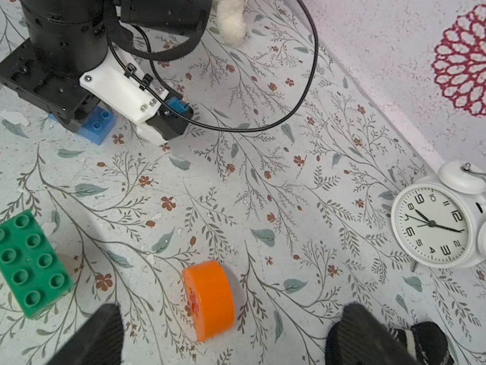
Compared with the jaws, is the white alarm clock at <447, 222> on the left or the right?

right

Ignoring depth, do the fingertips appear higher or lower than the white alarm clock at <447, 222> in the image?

lower

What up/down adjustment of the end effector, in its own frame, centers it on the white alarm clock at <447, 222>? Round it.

6 inches down

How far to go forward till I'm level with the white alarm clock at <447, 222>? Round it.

about 10 inches

